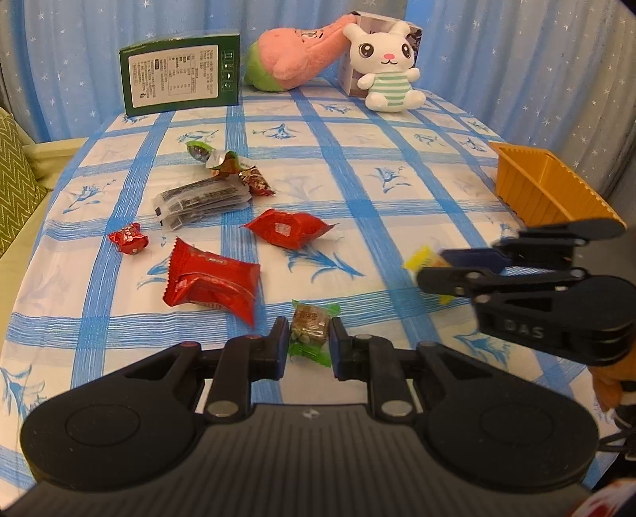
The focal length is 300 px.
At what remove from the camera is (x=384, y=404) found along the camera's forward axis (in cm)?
6.1

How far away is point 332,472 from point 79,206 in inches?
13.11

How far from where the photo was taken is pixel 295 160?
0.334 metres

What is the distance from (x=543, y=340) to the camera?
9.1cm

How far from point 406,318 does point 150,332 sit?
18.1 cm

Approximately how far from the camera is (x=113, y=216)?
0.242m

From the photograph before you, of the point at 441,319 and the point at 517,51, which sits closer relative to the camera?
the point at 441,319

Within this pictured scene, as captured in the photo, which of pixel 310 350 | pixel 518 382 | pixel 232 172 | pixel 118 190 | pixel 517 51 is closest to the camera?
pixel 518 382

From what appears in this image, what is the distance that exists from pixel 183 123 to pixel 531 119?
107.2 cm

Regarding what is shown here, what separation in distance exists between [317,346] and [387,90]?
1.552 ft

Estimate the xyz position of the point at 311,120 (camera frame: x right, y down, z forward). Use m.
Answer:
(0.002, -0.199, 0.422)

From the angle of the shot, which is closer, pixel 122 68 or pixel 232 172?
pixel 232 172

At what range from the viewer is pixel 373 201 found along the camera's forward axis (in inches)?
11.80

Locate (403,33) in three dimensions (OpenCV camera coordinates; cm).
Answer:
(17.4, -40.8, 42.5)

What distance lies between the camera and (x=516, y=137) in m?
0.812

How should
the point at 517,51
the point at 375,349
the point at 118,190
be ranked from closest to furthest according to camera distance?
the point at 375,349 → the point at 118,190 → the point at 517,51

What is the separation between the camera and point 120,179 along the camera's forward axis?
280 mm

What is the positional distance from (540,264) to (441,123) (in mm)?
453

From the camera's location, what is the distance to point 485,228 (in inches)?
11.62

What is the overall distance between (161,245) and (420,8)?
0.861m

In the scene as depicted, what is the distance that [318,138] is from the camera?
381 millimetres

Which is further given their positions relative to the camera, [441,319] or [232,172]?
[232,172]

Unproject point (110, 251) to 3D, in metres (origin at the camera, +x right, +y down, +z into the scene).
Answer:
(-0.172, 0.000, 0.214)
